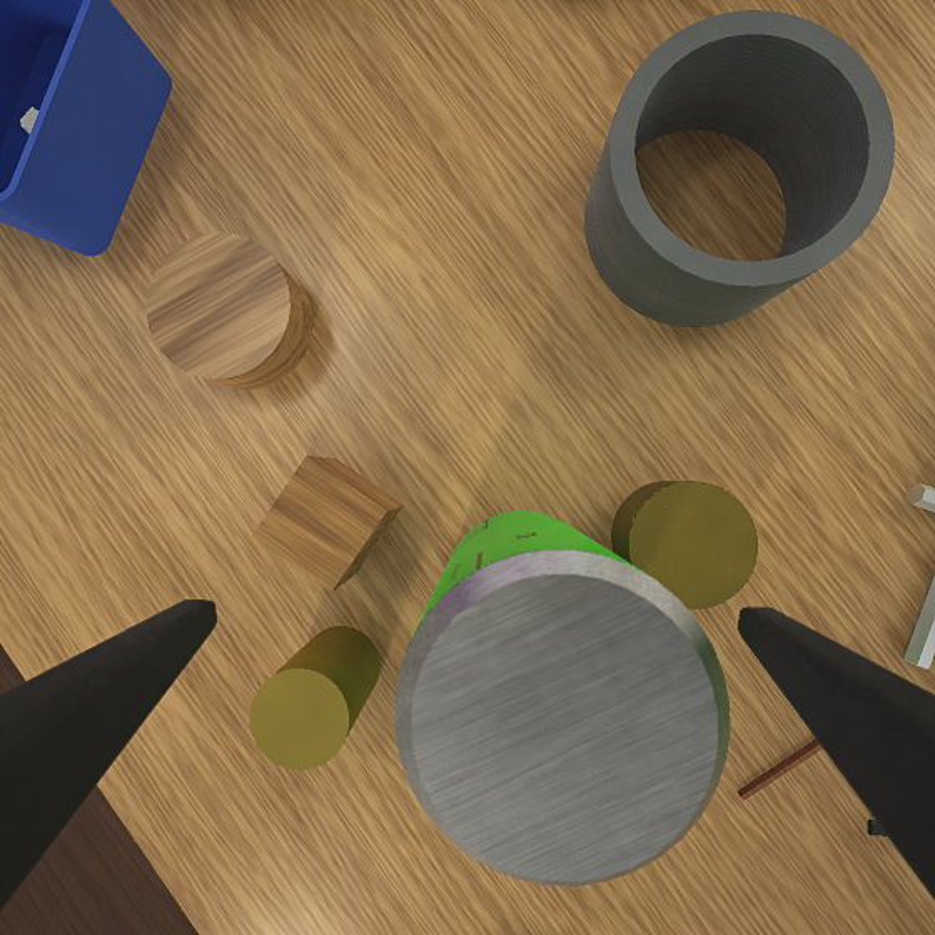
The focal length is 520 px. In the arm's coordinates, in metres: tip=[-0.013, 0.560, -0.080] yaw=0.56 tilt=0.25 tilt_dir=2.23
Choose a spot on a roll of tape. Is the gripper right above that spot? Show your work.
Roll of tape: pixel (775, 114)
Spot straight below the gripper: (475, 614)
Error right in the picture: about 0.110 m
Error up in the picture: about 0.167 m
Picture right, in the arm's axes = (cos(yaw), sin(yaw)) = (cos(0.56), sin(0.56)) = (0.847, 0.531)
Picture up, in the arm's axes = (-sin(yaw), cos(yaw)) = (-0.531, 0.847)
Move = error right * picture right + error up * picture up = 0.110 * (0.847, 0.531) + 0.167 * (-0.531, 0.847) = (0.004, 0.200) m
New position = tip + move = (-0.013, 0.560) + (0.004, 0.200) = (-0.009, 0.760) m
Length of the move = sqrt(0.004^2 + 0.200^2) = 0.200 m
Lined up (within 0.02 m)? 0.200 >= 0.02, so no
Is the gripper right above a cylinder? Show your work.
Cylinder: pixel (314, 698)
Spot straight below the gripper: (475, 614)
Error right in the picture: about -0.056 m
Error up in the picture: about -0.048 m
Picture right, in the arm's axes = (cos(yaw), sin(yaw)) = (cos(0.56), sin(0.56)) = (0.847, 0.531)
Picture up, in the arm's axes = (-sin(yaw), cos(yaw)) = (-0.531, 0.847)
Move = error right * picture right + error up * picture up = -0.056 * (0.847, 0.531) + (-0.048) * (-0.531, 0.847) = (-0.022, -0.070) m
New position = tip + move = (-0.013, 0.560) + (-0.022, -0.070) = (-0.035, 0.490) m
Length of the move = sqrt((-0.022)^2 + (-0.070)^2) = 0.073 m
Lined up (within 0.02 m)? 0.073 >= 0.02, so no
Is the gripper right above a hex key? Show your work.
Hex key: pixel (925, 615)
Spot straight below the gripper: (475, 614)
Error right in the picture: about 0.177 m
Error up in the picture: about -0.026 m
Picture right, in the arm's axes = (cos(yaw), sin(yaw)) = (cos(0.56), sin(0.56)) = (0.847, 0.531)
Picture up, in the arm's axes = (-sin(yaw), cos(yaw)) = (-0.531, 0.847)
Move = error right * picture right + error up * picture up = 0.177 * (0.847, 0.531) + (-0.026) * (-0.531, 0.847) = (0.164, 0.072) m
New position = tip + move = (-0.013, 0.560) + (0.164, 0.072) = (0.151, 0.632) m
Length of the move = sqrt(0.164^2 + 0.072^2) = 0.179 m
Lined up (within 0.02 m)? 0.179 >= 0.02, so no
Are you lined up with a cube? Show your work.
Cube: pixel (326, 521)
Spot straight below the gripper: (475, 614)
Error right in the picture: about -0.056 m
Error up in the picture: about 0.010 m
Picture right, in the arm's axes = (cos(yaw), sin(yaw)) = (cos(0.56), sin(0.56)) = (0.847, 0.531)
Picture up, in the arm's axes = (-sin(yaw), cos(yaw)) = (-0.531, 0.847)
Move = error right * picture right + error up * picture up = -0.056 * (0.847, 0.531) + 0.010 * (-0.531, 0.847) = (-0.053, -0.021) m
New position = tip + move = (-0.013, 0.560) + (-0.053, -0.021) = (-0.066, 0.539) m
Length of the move = sqrt((-0.053)^2 + (-0.021)^2) = 0.057 m
Lined up (within 0.02 m)? 0.057 >= 0.02, so no
